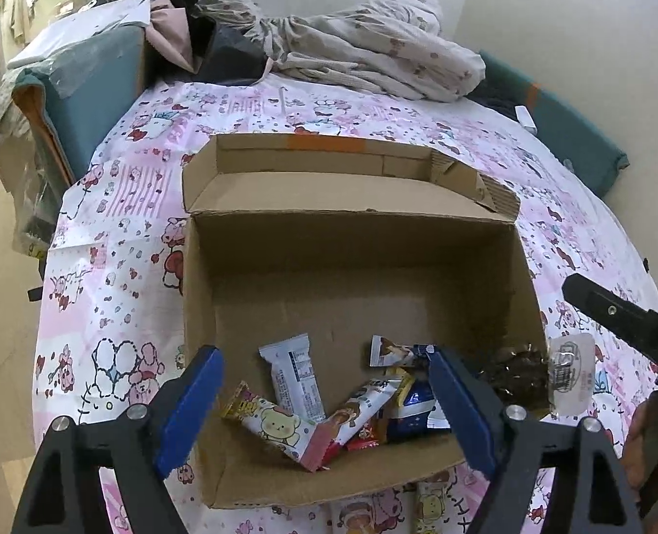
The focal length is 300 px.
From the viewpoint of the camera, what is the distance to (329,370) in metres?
0.258

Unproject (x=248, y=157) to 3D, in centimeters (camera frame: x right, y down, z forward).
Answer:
(-9.5, -13.1, 33.2)

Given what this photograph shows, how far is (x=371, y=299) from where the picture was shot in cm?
29.5

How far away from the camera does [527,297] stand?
9.14 inches

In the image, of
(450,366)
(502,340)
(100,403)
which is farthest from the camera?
(502,340)

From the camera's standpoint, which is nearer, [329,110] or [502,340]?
[502,340]

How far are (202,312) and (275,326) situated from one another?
0.078 metres

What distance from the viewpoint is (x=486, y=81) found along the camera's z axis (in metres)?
1.027

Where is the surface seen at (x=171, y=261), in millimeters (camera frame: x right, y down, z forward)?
(-180, -7, 308)

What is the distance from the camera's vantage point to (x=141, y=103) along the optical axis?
21.53 inches

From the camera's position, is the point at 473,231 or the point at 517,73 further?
the point at 517,73

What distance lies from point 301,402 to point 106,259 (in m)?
0.283

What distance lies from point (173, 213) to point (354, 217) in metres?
0.265

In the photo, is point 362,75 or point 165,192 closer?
point 165,192

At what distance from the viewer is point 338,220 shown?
21.2 cm

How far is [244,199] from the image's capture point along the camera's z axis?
208 mm

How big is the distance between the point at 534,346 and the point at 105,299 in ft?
1.445

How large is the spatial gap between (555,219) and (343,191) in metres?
0.591

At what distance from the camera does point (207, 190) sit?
0.236m

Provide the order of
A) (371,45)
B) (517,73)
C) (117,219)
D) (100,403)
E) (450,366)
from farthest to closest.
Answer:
(517,73), (371,45), (117,219), (100,403), (450,366)

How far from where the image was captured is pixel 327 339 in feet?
0.886

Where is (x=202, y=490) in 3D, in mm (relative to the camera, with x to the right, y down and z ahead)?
(-68, 121, 118)

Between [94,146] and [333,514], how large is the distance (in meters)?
0.617
